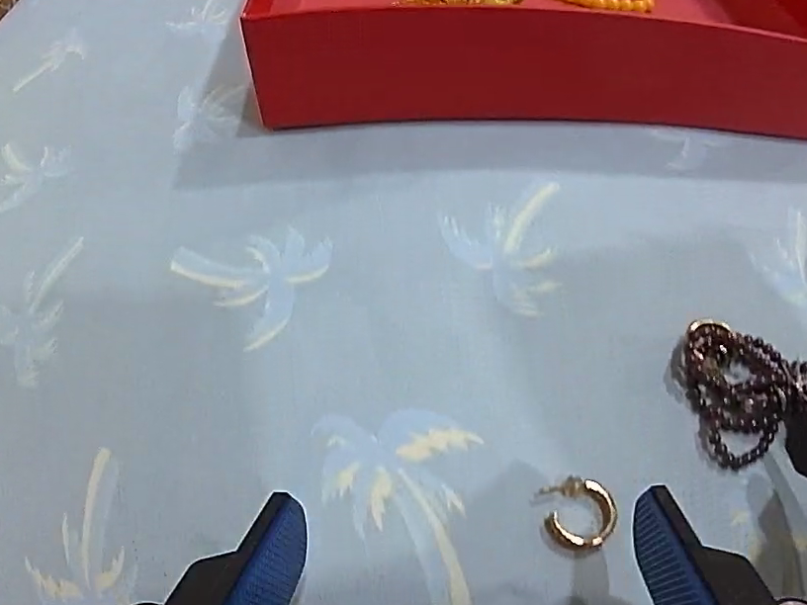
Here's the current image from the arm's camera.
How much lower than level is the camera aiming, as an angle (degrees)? 56
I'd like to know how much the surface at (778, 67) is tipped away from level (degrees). 89
